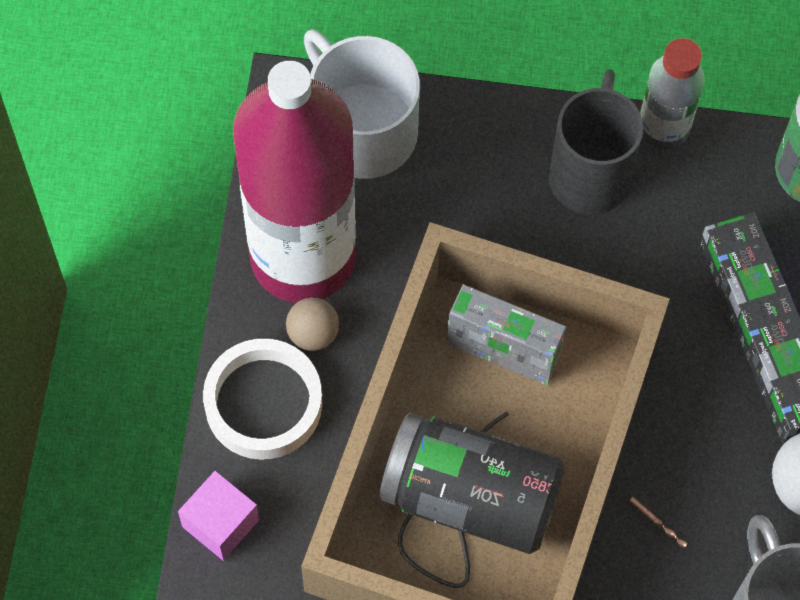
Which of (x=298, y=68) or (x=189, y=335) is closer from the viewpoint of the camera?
(x=298, y=68)

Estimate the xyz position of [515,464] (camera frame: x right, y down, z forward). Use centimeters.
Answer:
(8.8, 12.5, 169.7)

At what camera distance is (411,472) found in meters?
1.697

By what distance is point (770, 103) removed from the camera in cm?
263.4

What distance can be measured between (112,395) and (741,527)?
0.938 meters

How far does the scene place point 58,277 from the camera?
8.127 ft

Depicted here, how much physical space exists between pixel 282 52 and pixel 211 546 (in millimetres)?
1037

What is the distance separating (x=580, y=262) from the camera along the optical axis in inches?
72.83

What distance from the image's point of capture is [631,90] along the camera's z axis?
263.9 centimetres

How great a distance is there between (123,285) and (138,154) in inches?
6.53

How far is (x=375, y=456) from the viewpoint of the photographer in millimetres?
1782

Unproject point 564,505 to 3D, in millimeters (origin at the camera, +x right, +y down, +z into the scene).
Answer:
(131, 163, 1768)

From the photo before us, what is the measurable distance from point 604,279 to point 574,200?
4.29 inches

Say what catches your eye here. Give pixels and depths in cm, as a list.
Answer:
- bottle (297, 184): 162.0 cm

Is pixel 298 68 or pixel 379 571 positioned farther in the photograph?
pixel 379 571

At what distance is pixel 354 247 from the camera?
1817mm

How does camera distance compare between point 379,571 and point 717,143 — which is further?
point 717,143

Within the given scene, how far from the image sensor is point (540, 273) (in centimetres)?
176.5
